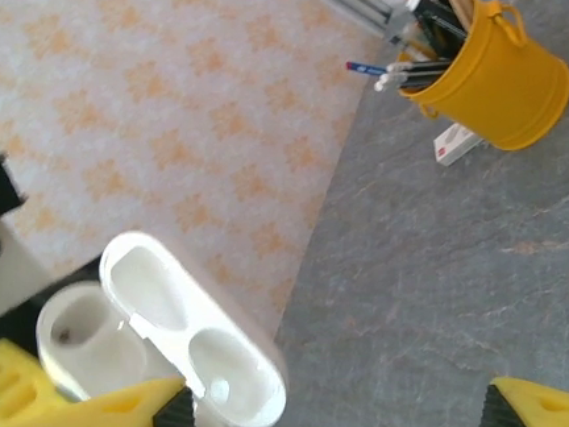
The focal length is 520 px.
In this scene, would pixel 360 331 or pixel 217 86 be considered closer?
pixel 360 331

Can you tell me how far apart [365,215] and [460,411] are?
28.2 cm

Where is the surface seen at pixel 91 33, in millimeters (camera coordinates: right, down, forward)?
(-249, -234, 690)

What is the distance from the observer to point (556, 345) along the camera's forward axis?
1.117 ft

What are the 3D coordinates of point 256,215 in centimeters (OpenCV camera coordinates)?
(-4.1, 0.3, 79.4)

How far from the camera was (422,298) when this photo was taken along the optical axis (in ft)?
1.586

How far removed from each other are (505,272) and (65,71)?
1.914 feet

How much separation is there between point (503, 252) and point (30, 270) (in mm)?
346

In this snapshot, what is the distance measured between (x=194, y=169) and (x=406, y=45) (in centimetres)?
40.1

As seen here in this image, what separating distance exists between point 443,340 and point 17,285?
34.8 cm

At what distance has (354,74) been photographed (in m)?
0.834

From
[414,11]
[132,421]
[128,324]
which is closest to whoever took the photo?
[132,421]

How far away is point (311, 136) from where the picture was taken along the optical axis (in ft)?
2.676

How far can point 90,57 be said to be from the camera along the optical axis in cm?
69.2

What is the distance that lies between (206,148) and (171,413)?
2.267 ft

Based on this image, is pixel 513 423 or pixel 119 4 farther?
pixel 119 4

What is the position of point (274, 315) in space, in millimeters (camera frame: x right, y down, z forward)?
(-14, 161, 819)

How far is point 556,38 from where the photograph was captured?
17.28 inches

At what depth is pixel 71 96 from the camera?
68.9 centimetres

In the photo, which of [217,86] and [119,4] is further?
[217,86]

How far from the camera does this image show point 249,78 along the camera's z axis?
2.528 feet

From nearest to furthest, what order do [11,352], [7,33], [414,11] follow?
1. [11,352]
2. [414,11]
3. [7,33]

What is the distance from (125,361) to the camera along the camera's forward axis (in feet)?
0.436
